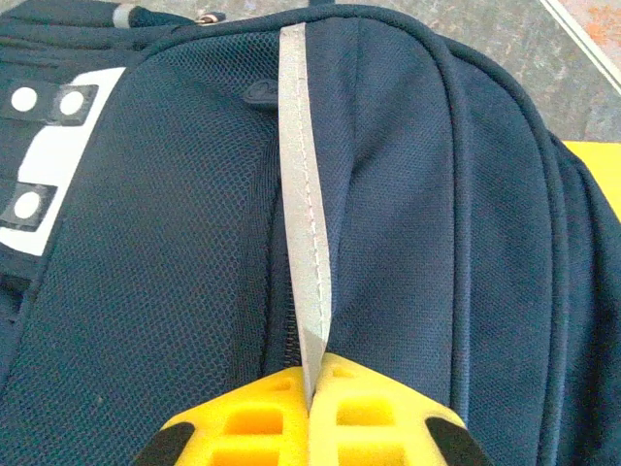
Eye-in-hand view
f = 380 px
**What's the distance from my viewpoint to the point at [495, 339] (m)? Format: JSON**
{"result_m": 0.121}

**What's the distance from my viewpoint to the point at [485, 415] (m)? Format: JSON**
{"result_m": 0.117}

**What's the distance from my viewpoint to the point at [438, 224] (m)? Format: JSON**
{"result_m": 0.115}

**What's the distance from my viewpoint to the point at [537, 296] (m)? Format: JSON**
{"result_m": 0.124}

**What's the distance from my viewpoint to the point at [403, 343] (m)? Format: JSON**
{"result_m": 0.105}

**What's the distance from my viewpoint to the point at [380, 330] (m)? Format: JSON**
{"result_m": 0.106}

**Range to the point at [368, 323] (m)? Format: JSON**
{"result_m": 0.107}

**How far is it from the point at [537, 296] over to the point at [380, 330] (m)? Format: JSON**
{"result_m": 0.059}

